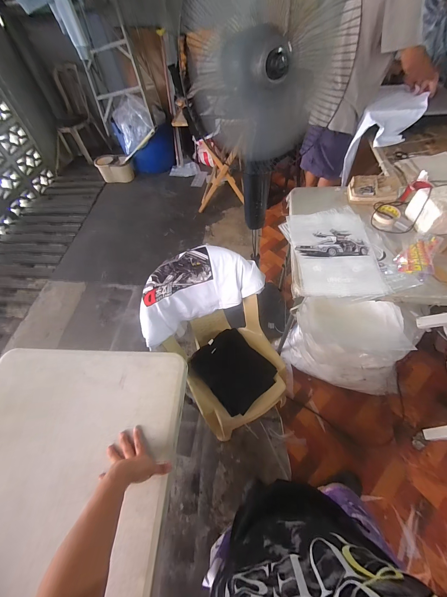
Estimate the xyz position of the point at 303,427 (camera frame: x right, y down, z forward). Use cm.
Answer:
(42.1, 68.3, 127.9)

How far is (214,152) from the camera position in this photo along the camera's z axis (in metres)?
2.069

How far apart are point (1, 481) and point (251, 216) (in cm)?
109.6

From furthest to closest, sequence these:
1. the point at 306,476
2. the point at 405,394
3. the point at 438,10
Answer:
the point at 438,10 > the point at 405,394 > the point at 306,476

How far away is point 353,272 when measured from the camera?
34.02 inches

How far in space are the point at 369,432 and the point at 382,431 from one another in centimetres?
6.5

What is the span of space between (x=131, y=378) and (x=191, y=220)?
193.2 cm

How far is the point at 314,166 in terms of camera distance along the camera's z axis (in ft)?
5.466

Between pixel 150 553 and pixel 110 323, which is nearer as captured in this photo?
pixel 150 553

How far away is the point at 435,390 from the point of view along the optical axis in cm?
130.7

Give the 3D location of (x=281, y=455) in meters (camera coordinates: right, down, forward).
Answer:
(0.292, 0.796, 1.224)

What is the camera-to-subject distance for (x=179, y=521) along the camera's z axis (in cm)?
112.7

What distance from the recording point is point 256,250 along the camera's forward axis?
1.145 metres

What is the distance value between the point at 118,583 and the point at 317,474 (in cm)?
100.2

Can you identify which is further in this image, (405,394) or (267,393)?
(405,394)

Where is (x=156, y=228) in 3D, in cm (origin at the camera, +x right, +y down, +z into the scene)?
(-63.7, -66.1, 228.4)

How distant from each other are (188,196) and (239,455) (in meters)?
2.374

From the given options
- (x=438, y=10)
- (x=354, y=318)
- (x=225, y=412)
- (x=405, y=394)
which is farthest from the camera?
(x=438, y=10)

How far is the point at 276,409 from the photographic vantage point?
1334mm

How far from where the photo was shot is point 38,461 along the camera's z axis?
61.5cm

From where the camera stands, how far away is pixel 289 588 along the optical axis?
0.257 m

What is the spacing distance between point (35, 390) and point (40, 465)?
21.0 centimetres

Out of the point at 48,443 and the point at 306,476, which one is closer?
the point at 48,443
